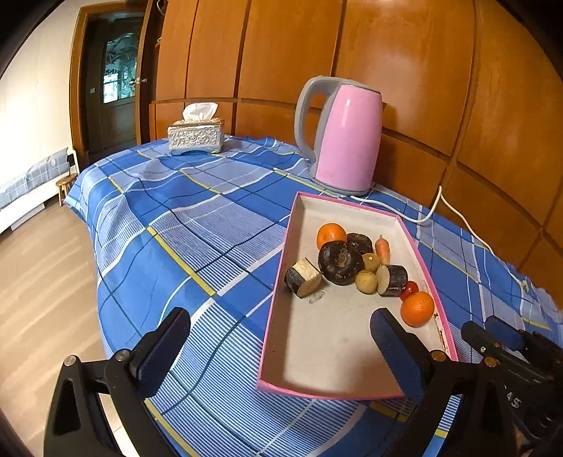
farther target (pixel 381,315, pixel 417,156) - Pixel 417,156
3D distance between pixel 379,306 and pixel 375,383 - 0.09 meters
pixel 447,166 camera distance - 0.42 meters
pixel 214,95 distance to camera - 0.74 meters
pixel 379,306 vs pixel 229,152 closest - Pixel 379,306
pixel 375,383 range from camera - 0.15 meters
